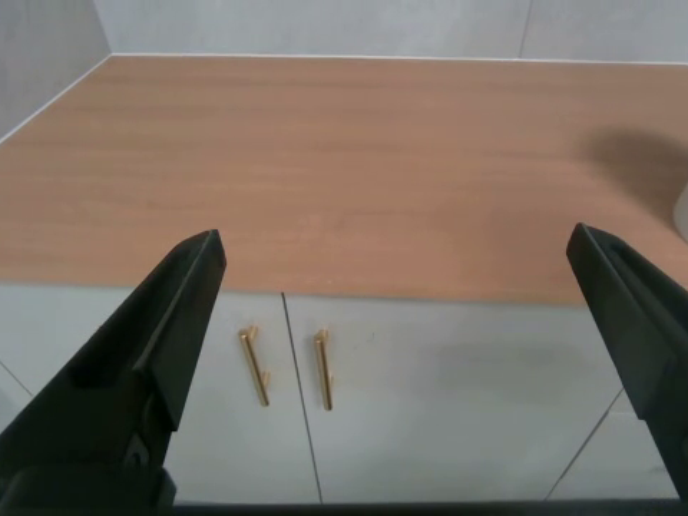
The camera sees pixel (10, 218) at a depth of 54.2 cm.
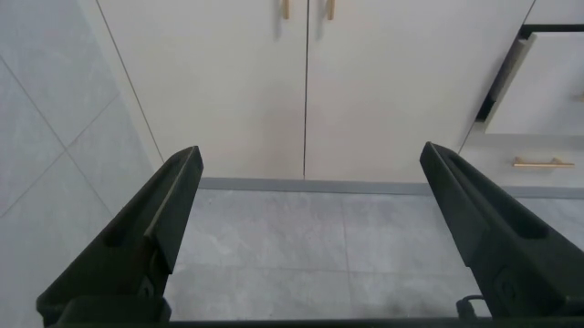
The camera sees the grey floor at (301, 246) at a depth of 89.0 cm.
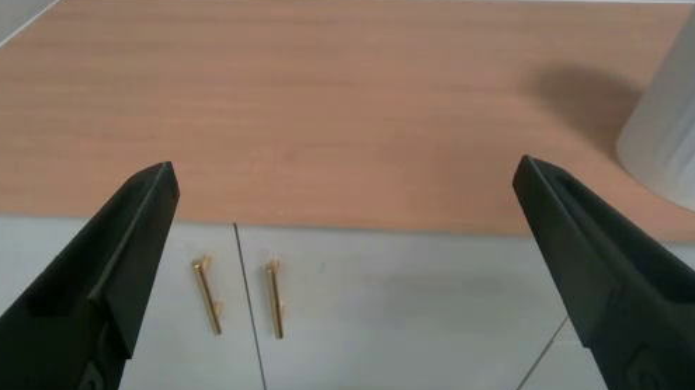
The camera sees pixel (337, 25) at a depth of 79.6 cm.
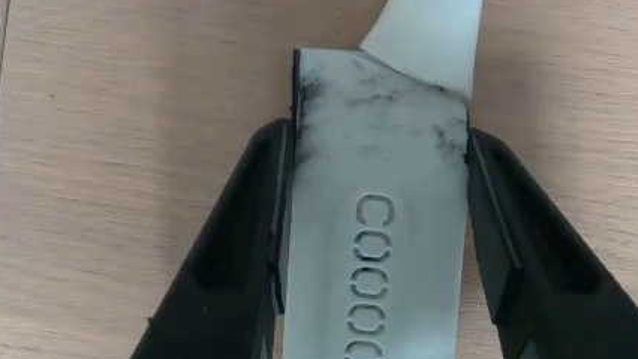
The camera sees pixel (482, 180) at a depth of 11.0 cm.
